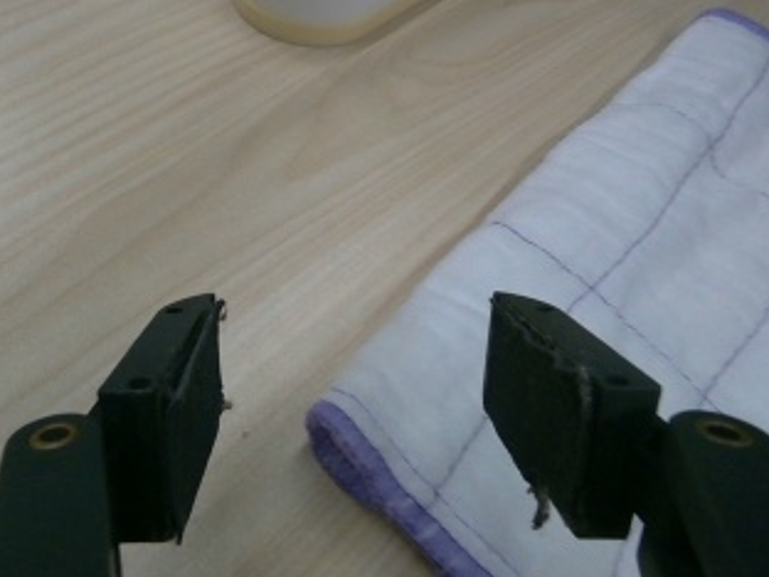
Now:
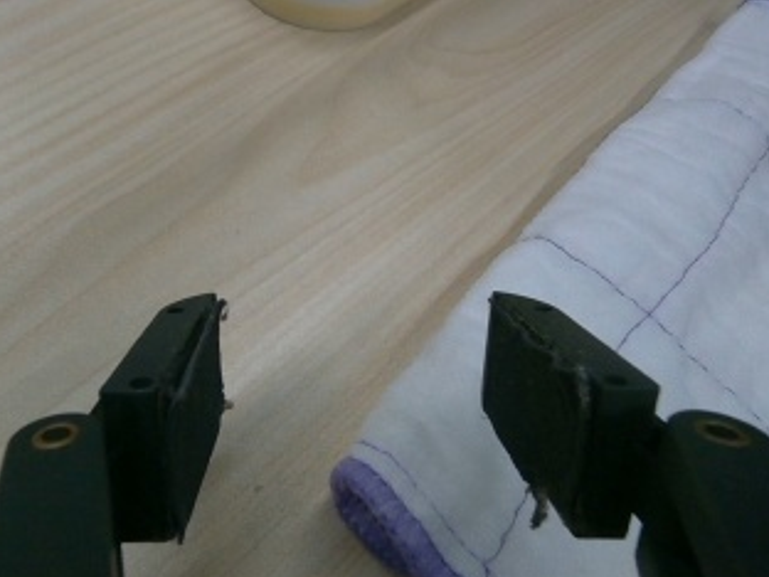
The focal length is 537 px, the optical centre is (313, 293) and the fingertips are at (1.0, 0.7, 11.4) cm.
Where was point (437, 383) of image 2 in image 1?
[401, 343]
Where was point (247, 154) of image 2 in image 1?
[241, 153]
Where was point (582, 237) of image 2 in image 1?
[535, 223]
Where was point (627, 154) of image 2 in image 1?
[579, 152]
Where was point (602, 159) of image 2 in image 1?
[558, 156]
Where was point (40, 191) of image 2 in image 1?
[60, 185]
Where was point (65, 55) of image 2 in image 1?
[82, 69]
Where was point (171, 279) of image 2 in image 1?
[172, 260]
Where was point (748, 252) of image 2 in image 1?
[686, 237]
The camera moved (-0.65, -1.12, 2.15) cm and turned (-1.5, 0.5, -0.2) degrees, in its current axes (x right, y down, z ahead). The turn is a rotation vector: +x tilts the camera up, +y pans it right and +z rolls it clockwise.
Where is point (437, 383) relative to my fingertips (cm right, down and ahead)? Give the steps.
In image 1: (401, 343)
Lens distortion: small
Corrected for the turn = (401, 343) rotated by (1.5, -0.5, 0.2) degrees = (396, 329)
Parallax in y = 329 - 383 = -54 px
Pixels from centre = 329 - 293 = 36 px
Depth = (focal length × move down - pixels from centre × move ahead) / parallax = (537 × (-1.12) - 36 × 2.15) / (-54) = (-601.44 - 77.4) / (-54) = -678.84 / (-54) = 12.6 cm
Right of the camera = (x - centre x) × depth / focal length = (437 - 313) × 12.6 / 537 = 2.9 cm
Down from the camera = (y - centre y) × depth / focal length = (383 - 293) × 12.6 / 537 = 2.1 cm
Offset = (right, down, depth) - fingertips = (2.9, 2.1, 12.6) - (1.0, 0.7, 11.4) = (1.9, 1.4, 1.2) cm
Between the fingers? maybe
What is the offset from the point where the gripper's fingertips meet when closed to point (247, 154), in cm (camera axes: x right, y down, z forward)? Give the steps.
In image 1: (241, 153)
Lens distortion: small
Corrected for the turn = (241, 153) rotated by (1.5, -0.5, 0.2) degrees = (236, 137)
Parallax in y = 137 - 154 = -17 px
Pixels from centre = 137 - 293 = -156 px
Depth = (focal length × move down - pixels from centre × move ahead) / parallax = (537 × (-1.12) - (-156) × 2.15) / (-17) = (-601.44 - (-335.4)) / (-17) = -266.04 / (-17) = 15.6 cm
Right of the camera = (x - centre x) × depth / focal length = (247 - 313) × 15.6 / 537 = -1.9 cm
Down from the camera = (y - centre y) × depth / focal length = (154 - 293) × 15.6 / 537 = -4.0 cm
Offset = (right, down, depth) - fingertips = (-1.9, -4.0, 15.6) - (1.0, 0.7, 11.4) = (-2.9, -4.7, 4.2) cm
Between the fingers? no
